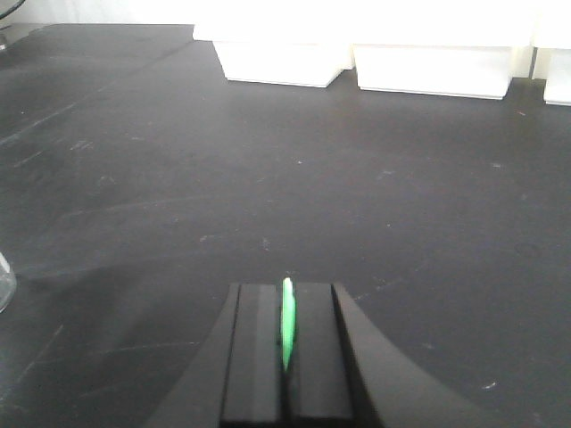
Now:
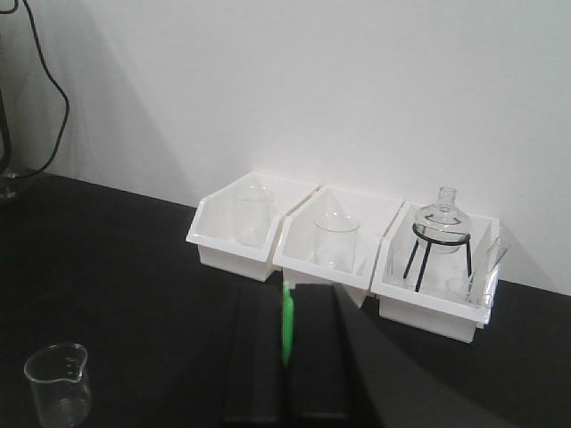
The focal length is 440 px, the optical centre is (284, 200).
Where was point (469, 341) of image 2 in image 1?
out of view
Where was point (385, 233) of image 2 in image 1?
out of view
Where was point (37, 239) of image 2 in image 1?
[13, 86]
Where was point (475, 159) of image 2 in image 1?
out of view
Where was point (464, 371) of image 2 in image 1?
out of view
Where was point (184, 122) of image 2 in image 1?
out of view
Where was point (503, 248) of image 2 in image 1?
out of view
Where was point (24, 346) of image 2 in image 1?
out of view
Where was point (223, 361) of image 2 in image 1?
on the gripper
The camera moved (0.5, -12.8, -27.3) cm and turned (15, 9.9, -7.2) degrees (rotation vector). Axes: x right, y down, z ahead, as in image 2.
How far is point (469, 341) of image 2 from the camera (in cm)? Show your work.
Match in image 1: out of view, so can't triangulate
Depth by eye ~ 60.8 cm
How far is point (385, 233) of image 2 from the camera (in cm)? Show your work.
Match in image 1: out of view, so can't triangulate
Depth by eye ~ 67.3 cm
